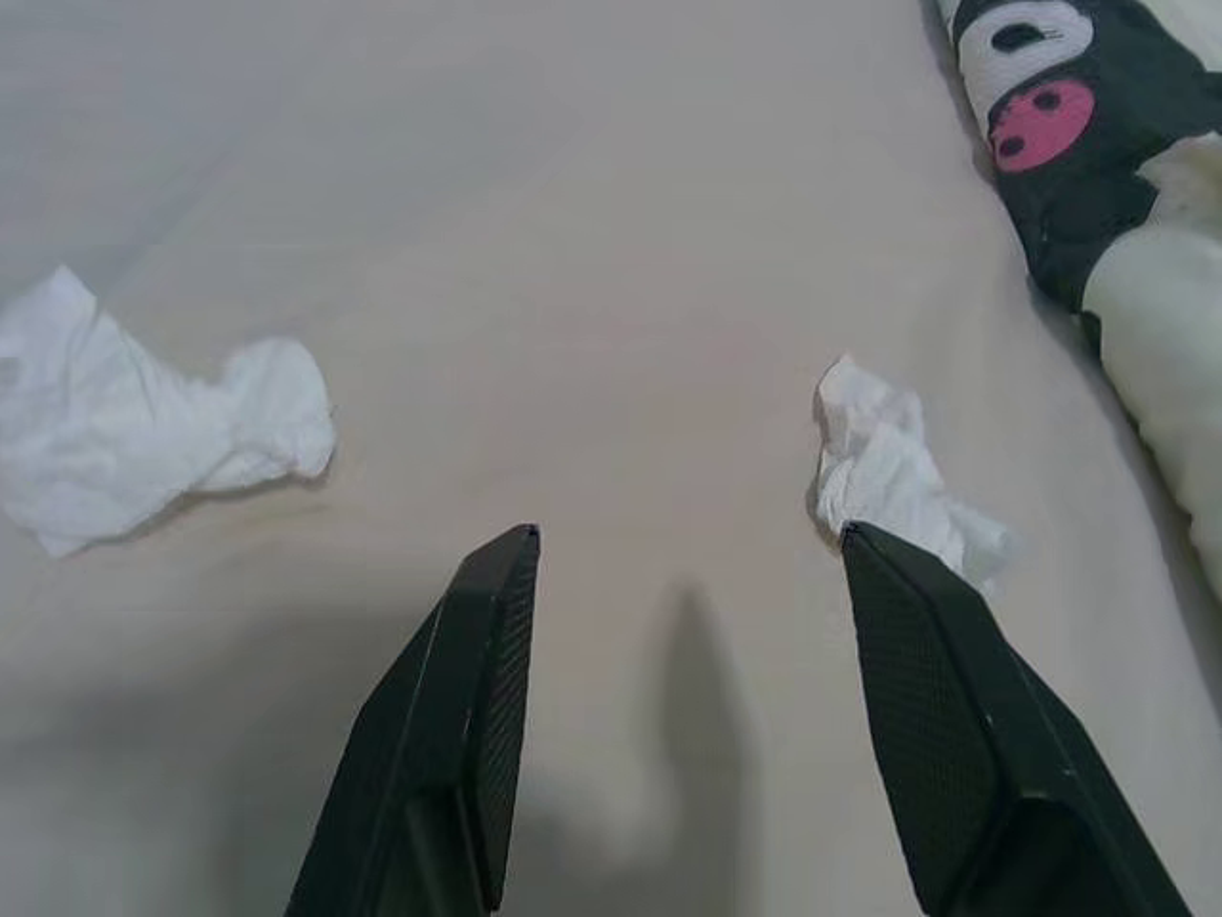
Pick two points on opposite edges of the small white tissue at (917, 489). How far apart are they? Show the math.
Actual size ≈ 4.9 cm
Edges: (826, 438), (1011, 542)
Size in the image = √((1011 − 826)² + (542 − 438)²) = 212 px
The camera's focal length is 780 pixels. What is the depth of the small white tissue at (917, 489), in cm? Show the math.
Distance = focal length × actual size / size in the image = 780 × 4.9 / 212 = 18.0 cm
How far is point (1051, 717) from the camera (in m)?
0.07
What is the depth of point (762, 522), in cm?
17.7
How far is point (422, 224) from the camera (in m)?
0.21
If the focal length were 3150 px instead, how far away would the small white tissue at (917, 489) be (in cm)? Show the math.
Distance = focal length × actual size / size in the image = 3150 × 4.9 / 212 = 72.8 cm
